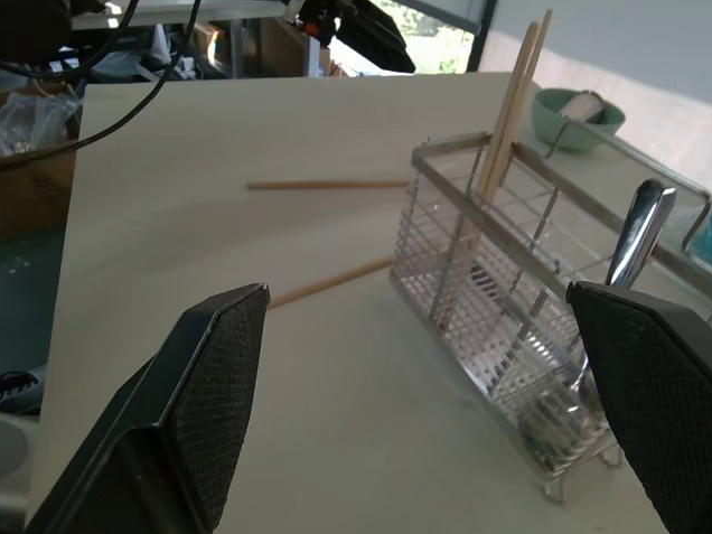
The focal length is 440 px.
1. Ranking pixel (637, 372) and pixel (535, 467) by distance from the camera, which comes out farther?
Looks like pixel (535, 467).
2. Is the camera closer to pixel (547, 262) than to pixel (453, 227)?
yes
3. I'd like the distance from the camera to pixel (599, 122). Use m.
Roughly 0.675 metres.
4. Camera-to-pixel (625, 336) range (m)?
Looks like 0.081 metres.
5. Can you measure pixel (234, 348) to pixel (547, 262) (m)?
roughly 0.194 metres
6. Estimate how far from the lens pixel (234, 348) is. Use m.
The camera is 0.080 metres from pixel (234, 348).
